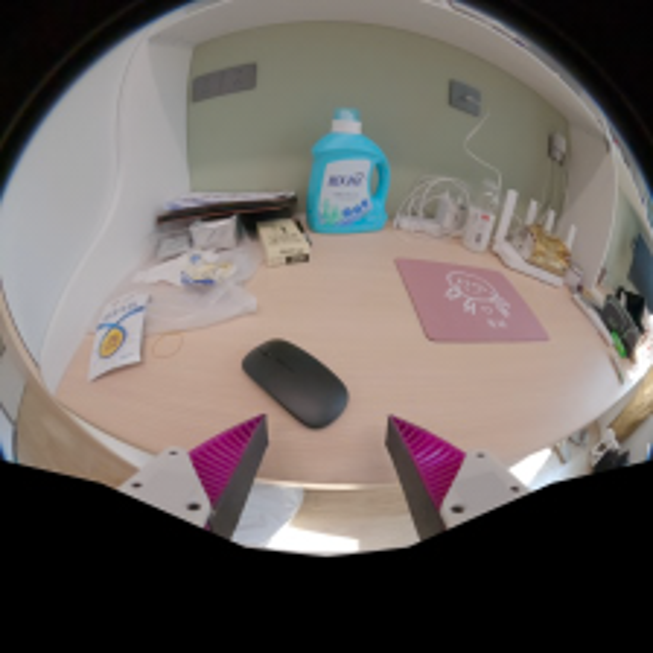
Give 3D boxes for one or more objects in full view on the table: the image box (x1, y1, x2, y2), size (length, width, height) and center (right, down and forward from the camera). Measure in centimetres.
- black computer mouse: [242, 338, 350, 429], [10.2, 5.2, 2.2], [-2.9, 5.2, 23.4] cm

